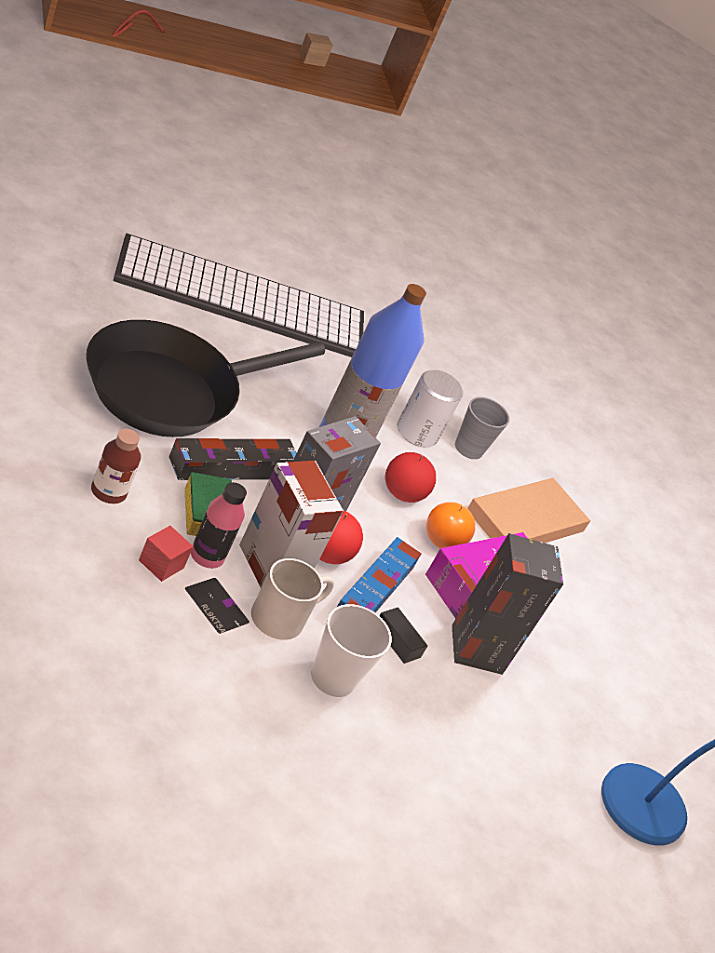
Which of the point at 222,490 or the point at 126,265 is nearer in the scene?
the point at 222,490

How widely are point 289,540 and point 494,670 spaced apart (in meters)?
0.364

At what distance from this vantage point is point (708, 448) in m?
2.761

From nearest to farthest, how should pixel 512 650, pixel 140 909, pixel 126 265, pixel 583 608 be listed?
pixel 140 909, pixel 512 650, pixel 583 608, pixel 126 265

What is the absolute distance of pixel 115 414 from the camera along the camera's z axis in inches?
87.76

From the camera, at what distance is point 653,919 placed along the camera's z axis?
192.4cm

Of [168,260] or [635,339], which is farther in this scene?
[635,339]

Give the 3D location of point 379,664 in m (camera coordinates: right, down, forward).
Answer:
(0.030, 0.259, 2.070)

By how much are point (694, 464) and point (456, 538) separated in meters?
0.658

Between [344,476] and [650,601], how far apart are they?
1.861 ft

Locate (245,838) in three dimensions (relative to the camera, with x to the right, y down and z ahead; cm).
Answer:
(-13.3, 43.1, 178.7)

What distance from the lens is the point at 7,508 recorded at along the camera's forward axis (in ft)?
6.649

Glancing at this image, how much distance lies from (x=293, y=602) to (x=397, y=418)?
583 millimetres

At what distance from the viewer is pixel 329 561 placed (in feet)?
7.047

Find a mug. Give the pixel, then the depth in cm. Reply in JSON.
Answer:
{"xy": [289, 598], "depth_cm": 198.4}

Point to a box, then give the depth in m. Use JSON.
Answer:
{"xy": [383, 576], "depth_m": 2.145}

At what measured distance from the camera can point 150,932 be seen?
165.4 centimetres

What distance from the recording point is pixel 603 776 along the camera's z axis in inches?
81.61

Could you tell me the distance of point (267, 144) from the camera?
9.734ft
